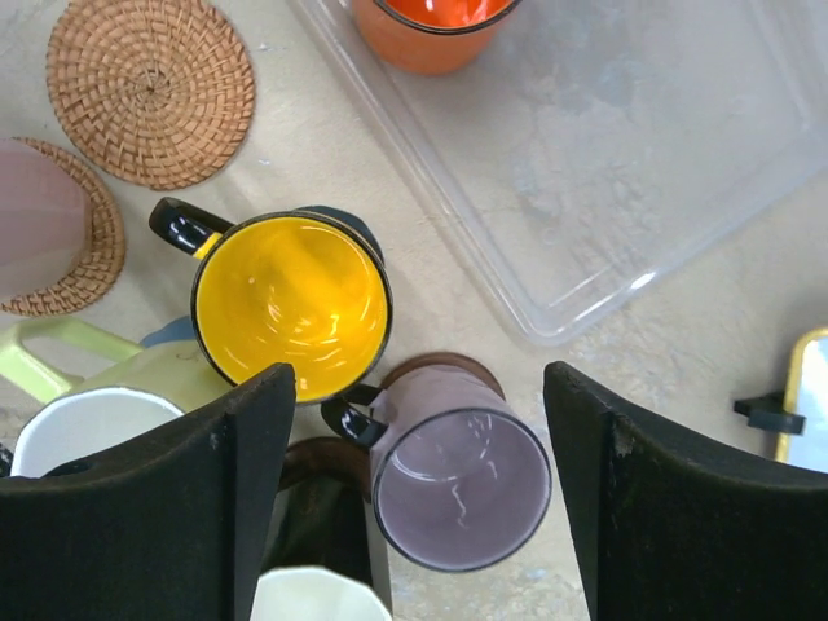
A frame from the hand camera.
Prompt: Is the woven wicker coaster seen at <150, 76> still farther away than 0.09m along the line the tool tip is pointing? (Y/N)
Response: Y

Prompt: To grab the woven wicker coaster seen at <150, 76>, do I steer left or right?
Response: left

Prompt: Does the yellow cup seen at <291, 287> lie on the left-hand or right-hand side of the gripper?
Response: left

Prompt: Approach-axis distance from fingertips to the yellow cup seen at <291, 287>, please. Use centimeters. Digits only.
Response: 9.0

